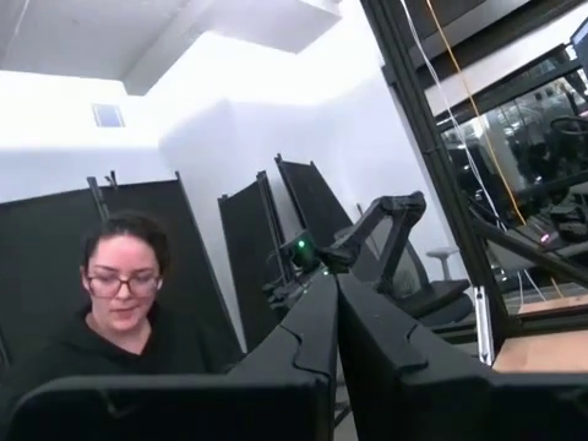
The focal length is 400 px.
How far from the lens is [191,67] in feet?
11.375

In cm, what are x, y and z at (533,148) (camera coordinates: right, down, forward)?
(208.1, -62.3, 342.2)

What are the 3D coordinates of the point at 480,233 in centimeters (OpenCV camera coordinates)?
(35.3, 2.4, 74.8)

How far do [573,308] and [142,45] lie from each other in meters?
3.605

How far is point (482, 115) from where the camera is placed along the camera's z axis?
3.592m

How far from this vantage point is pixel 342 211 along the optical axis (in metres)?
3.084

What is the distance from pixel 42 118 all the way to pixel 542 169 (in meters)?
4.037

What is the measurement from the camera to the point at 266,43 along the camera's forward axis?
3.571 meters

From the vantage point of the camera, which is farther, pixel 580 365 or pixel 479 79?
pixel 479 79

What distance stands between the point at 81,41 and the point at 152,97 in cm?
69.7

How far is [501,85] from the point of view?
11.590 feet

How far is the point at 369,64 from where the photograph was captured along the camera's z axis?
323.7 centimetres

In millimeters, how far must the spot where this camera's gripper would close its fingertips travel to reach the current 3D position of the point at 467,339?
777

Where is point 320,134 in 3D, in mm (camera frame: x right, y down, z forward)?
(214, -699, 3242)

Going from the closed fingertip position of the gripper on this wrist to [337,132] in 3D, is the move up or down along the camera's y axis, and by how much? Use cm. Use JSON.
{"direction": "up", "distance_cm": 72.3}

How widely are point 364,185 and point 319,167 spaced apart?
391mm

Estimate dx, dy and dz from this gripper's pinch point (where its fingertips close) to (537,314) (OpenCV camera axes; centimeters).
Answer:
(45.4, 16.1, 64.4)

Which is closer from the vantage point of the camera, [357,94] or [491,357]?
[491,357]

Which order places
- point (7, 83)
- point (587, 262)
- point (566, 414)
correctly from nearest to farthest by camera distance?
point (566, 414), point (587, 262), point (7, 83)

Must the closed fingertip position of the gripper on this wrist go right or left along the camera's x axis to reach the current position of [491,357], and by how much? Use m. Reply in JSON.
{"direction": "right", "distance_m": 0.323}

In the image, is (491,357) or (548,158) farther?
(548,158)

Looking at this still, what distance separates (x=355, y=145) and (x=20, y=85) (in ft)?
8.480

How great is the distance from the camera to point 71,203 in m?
1.857

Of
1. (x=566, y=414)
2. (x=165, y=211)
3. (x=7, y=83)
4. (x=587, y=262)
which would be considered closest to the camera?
(x=566, y=414)

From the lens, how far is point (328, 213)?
292.9 centimetres

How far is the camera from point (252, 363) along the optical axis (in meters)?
0.061

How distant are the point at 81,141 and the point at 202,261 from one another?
160.4 cm
